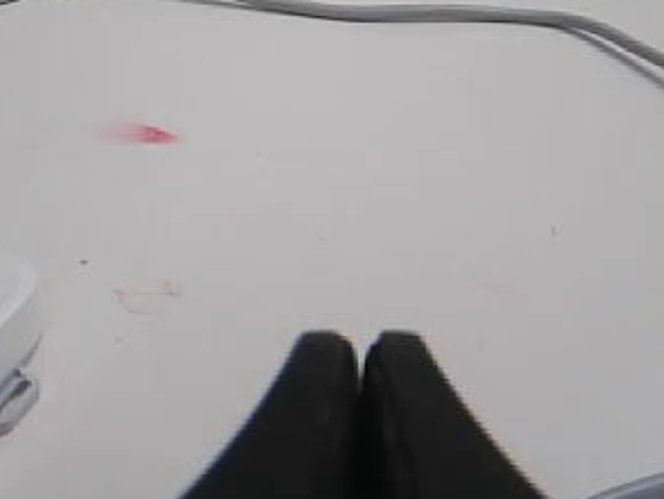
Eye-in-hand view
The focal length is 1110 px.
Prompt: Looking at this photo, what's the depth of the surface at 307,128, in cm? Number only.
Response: 49.2

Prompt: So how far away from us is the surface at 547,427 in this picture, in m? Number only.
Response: 0.357

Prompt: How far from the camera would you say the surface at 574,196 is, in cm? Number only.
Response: 46.3

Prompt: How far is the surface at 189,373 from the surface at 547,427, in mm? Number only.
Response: 115

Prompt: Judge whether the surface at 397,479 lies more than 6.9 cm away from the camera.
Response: yep

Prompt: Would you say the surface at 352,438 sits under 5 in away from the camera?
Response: yep

